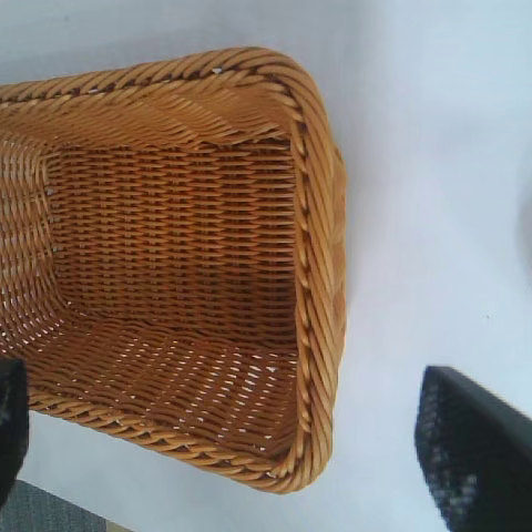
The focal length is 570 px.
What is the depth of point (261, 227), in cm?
33.7
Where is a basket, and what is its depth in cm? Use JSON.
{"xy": [134, 226], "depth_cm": 38.7}
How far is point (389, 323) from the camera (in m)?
0.310
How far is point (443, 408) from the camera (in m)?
0.110
